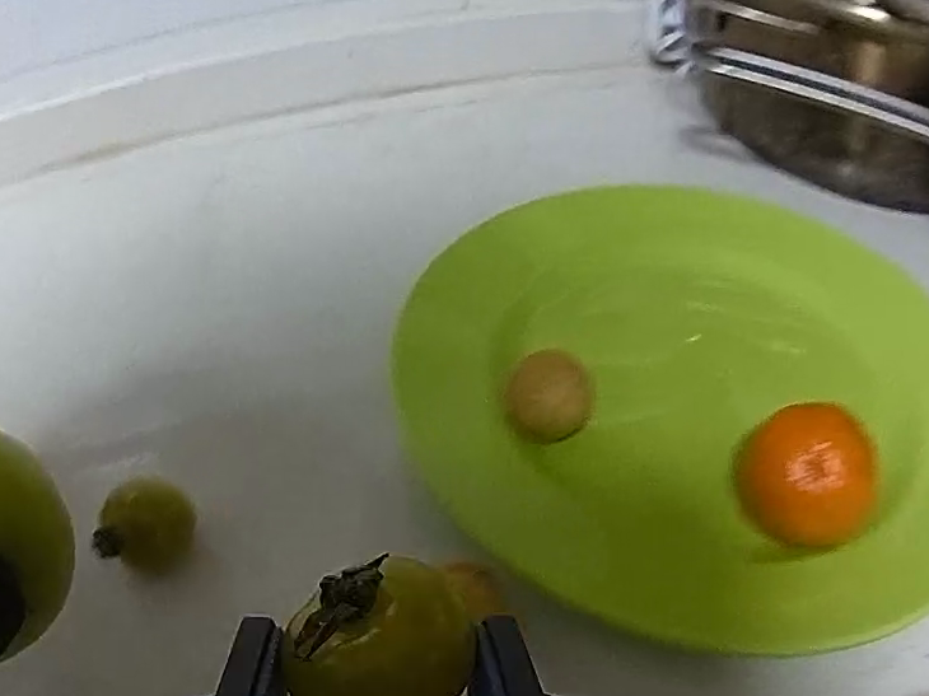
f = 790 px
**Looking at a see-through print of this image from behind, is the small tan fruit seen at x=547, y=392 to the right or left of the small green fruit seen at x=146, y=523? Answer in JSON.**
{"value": "left"}

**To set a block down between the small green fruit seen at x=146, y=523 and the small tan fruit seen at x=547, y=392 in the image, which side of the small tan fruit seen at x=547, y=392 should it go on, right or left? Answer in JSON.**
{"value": "left"}

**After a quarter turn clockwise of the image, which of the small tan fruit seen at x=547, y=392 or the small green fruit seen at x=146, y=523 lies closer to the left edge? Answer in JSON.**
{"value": "the small green fruit"}

